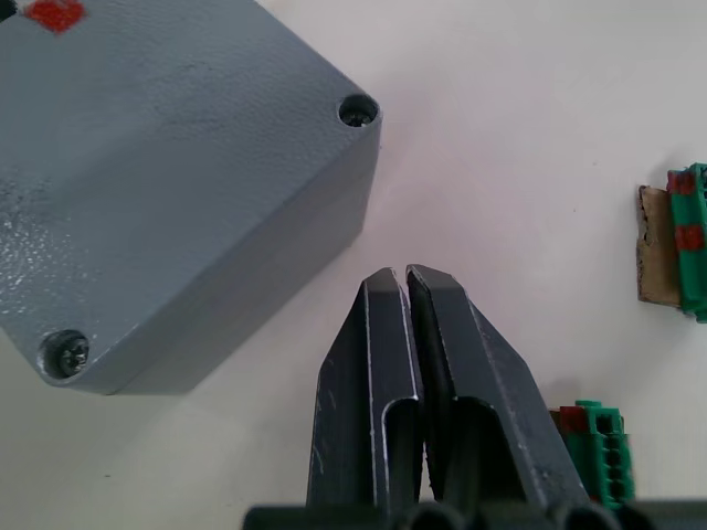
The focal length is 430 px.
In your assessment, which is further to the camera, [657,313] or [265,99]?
[657,313]

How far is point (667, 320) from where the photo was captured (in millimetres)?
126

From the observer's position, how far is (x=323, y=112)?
0.083 meters

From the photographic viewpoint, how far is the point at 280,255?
0.297 ft

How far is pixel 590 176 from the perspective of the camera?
0.141 m

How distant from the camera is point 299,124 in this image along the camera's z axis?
82mm

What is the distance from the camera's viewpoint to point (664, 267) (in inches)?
5.07

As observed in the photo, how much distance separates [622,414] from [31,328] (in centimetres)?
13.8

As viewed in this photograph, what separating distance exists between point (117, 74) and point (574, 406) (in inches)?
5.13

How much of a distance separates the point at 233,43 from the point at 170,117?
2.1cm

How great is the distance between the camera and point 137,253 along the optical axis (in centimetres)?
7.4

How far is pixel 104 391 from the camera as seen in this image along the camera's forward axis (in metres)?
0.079

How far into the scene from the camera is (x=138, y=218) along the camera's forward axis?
7.6 centimetres

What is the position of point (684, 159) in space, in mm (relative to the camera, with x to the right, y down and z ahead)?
(113, -35, 144)

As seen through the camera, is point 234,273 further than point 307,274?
No

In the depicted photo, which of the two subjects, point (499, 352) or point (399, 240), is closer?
point (499, 352)

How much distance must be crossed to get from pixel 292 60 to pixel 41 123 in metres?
0.050

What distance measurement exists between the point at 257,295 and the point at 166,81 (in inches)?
1.86

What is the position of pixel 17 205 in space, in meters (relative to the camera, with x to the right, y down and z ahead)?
(-0.061, -0.010, 0.077)

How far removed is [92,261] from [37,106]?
1.38 inches

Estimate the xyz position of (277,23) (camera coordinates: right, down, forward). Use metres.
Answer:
(-0.016, -0.051, 0.091)
